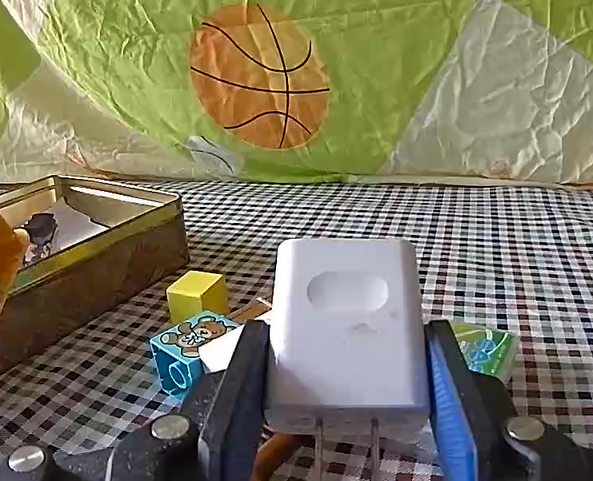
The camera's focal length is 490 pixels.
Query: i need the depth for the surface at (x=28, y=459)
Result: 7.1 cm
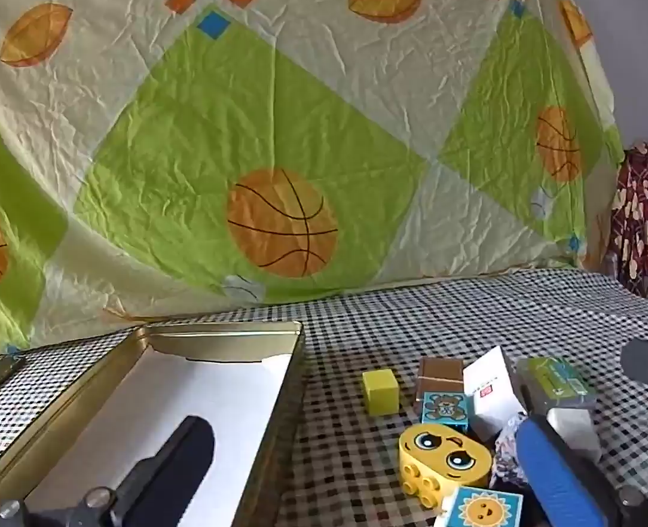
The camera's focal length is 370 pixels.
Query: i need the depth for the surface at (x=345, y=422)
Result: 27.2 cm
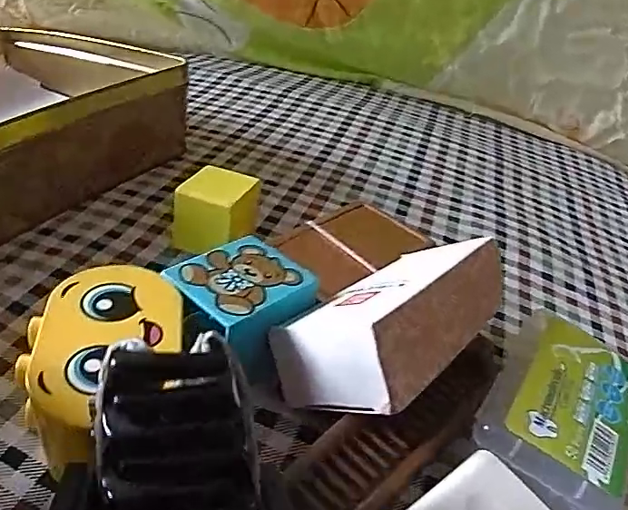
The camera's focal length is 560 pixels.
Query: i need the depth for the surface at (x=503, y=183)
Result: 36.0 cm
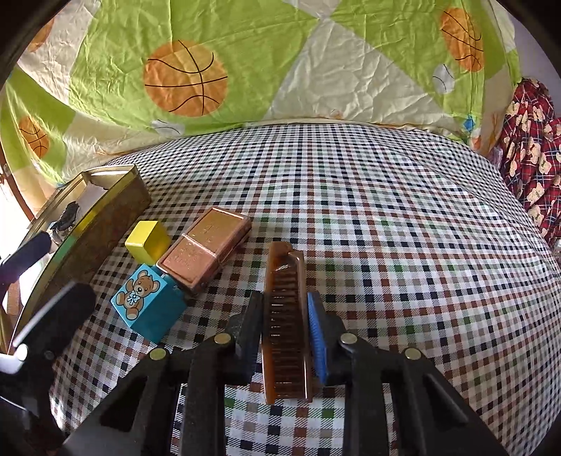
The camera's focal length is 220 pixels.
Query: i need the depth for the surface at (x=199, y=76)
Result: 26.1 cm
